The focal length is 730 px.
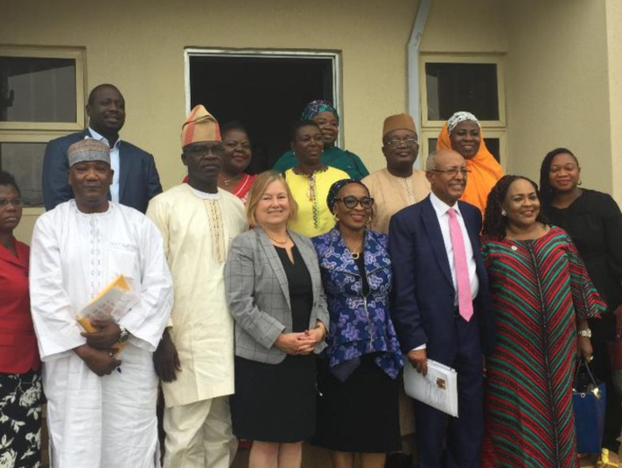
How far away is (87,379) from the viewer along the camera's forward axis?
10.2 ft

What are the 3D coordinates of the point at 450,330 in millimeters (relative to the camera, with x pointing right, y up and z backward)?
(679, -470, -3577)

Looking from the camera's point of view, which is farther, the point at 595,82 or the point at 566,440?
the point at 595,82

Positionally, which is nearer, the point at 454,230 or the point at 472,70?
the point at 454,230

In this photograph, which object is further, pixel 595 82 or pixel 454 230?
pixel 595 82

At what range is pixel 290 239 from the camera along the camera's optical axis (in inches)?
137

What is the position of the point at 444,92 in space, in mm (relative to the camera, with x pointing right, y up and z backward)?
(1153, 1221, -6336)

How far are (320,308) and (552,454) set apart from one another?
4.60ft

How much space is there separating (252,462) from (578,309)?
1841mm

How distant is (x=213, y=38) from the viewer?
18.8 feet

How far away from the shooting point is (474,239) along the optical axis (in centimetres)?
371

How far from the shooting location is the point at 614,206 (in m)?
4.13

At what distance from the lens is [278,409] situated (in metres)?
3.29

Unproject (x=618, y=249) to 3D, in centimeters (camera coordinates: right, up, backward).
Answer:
(169, -8, -409)

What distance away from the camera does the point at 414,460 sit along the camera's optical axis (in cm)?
421

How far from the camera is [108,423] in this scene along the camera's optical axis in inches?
125

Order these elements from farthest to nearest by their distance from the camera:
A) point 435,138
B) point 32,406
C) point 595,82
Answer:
point 435,138
point 595,82
point 32,406

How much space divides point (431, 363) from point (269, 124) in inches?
243

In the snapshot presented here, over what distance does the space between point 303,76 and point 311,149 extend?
4183 mm

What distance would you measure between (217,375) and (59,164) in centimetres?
135

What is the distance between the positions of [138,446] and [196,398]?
325mm

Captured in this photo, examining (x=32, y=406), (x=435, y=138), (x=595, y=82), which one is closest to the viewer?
(x=32, y=406)

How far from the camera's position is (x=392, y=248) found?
3617 mm
